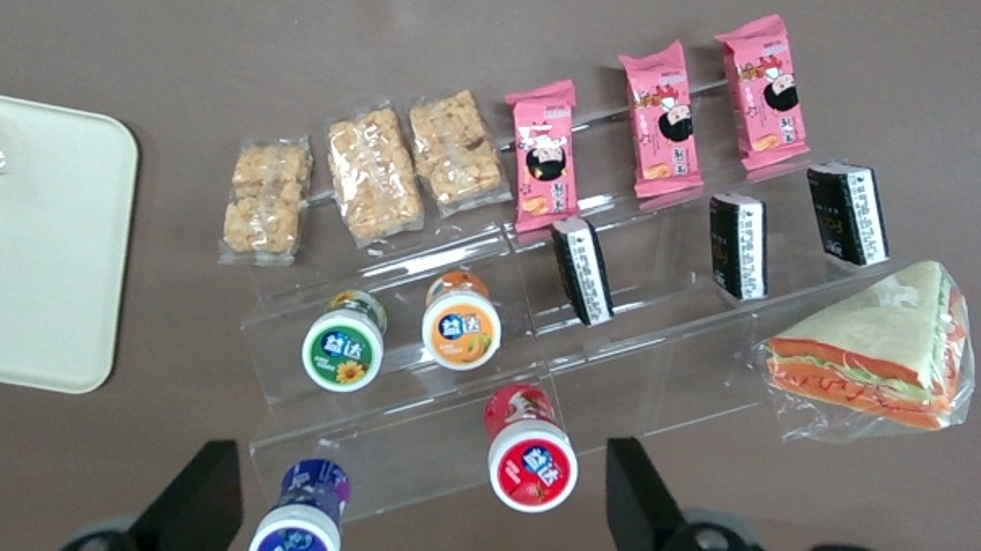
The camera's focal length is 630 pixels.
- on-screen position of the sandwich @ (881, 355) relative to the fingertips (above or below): above
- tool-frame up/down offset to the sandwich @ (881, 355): 0.056 meters down
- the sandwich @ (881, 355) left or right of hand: right
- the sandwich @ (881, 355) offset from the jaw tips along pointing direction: 0.234 meters
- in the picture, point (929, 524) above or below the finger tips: below
